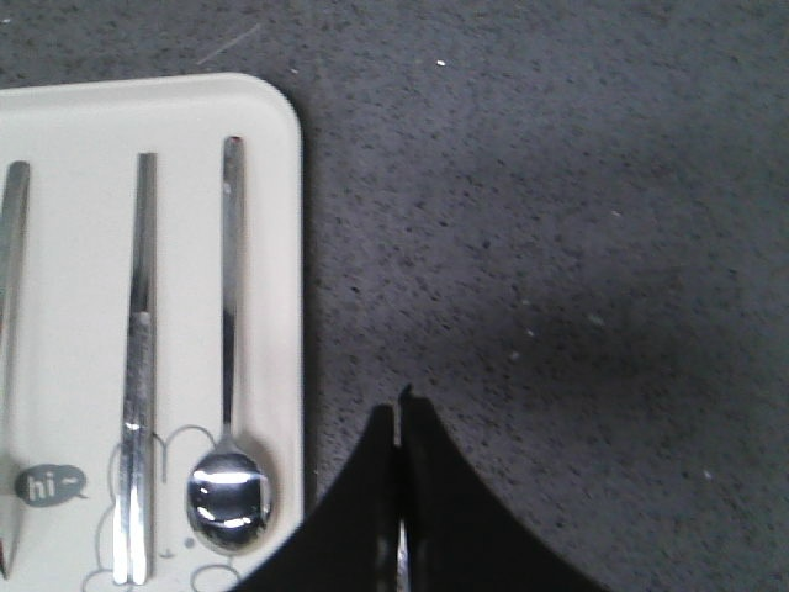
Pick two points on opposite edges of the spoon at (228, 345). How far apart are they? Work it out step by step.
True span: about 18.3 cm
Edge pixels: (228, 137), (228, 554)
Span in the image = 554 - 137 = 417 px
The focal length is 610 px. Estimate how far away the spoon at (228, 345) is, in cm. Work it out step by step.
Distance = focal length * true span / span in the image = 610 * 18.3 / 417 = 26.8 cm
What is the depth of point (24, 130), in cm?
29.1
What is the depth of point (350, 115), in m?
0.29
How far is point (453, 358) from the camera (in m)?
0.27
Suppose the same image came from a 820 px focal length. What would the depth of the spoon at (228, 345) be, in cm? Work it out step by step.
Distance = focal length * true span / span in the image = 820 * 18.3 / 417 = 36.0 cm
